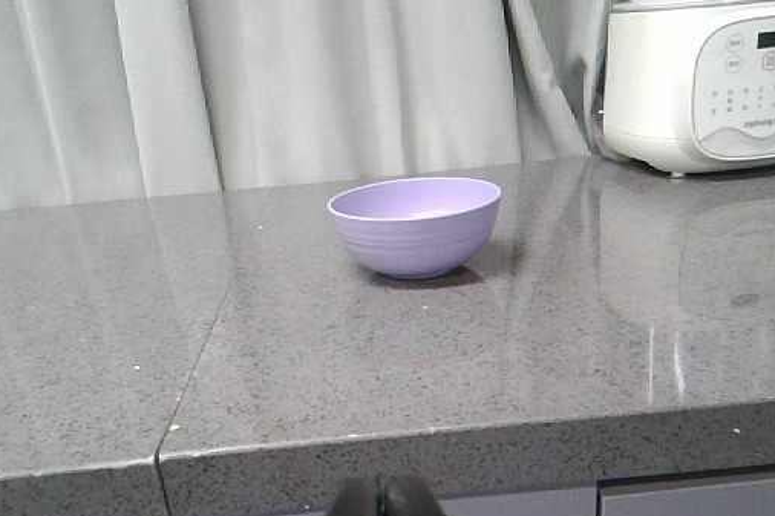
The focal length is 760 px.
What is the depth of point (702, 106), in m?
0.740
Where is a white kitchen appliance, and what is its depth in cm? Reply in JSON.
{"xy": [719, 84], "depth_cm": 73.1}
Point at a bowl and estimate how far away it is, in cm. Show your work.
Pixel: (406, 228)
Edges: (336, 228), (492, 228)
Size in the image = 492 - 336 = 156 px
Actual size: about 11.4 cm
Distance = focal length * actual size / size in the image = 760 * 11.4 / 156 = 55.5 cm
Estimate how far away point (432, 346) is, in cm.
46.8
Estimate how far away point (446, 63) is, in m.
0.928
